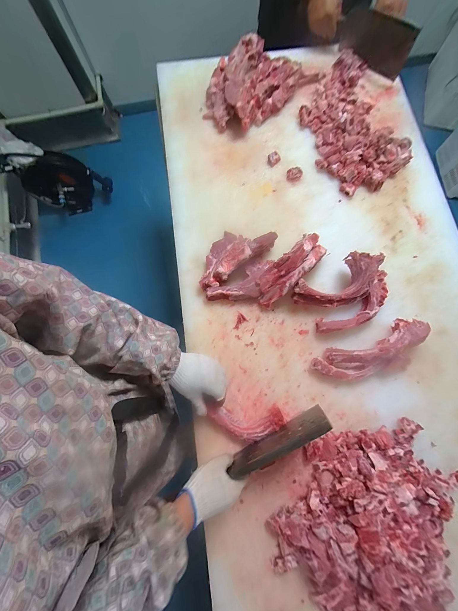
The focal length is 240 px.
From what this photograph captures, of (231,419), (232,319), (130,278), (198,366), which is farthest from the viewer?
(130,278)

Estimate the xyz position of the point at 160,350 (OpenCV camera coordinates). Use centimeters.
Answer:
(-12.4, 8.1, 42.3)

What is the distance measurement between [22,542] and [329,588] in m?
0.596

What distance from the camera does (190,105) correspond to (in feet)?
2.507

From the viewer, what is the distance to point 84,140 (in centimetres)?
176.6

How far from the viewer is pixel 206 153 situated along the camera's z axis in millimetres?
724

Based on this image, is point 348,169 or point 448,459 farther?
point 348,169

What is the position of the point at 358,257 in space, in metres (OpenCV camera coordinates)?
(0.302, -0.112, 0.550)

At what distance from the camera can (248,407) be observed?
573 mm

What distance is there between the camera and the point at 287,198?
27.11 inches

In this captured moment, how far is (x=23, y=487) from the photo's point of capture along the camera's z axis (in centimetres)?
19.1

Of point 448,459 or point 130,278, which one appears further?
point 130,278

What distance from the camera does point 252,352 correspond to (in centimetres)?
60.0

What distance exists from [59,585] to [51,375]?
0.600 ft

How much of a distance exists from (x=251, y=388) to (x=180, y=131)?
818 millimetres

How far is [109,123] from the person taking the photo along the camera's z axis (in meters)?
1.790

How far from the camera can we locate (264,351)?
599 mm

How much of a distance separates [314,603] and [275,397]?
39.4cm

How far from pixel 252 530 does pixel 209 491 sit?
198 mm

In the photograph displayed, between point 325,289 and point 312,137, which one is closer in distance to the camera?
point 325,289

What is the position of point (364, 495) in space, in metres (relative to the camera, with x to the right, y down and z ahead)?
(0.269, 0.378, 0.470)

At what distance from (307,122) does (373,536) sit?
3.334 ft

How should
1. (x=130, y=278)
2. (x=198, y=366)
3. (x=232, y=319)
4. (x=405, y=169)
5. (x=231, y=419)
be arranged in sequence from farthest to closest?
(x=130, y=278) > (x=405, y=169) > (x=232, y=319) > (x=231, y=419) > (x=198, y=366)
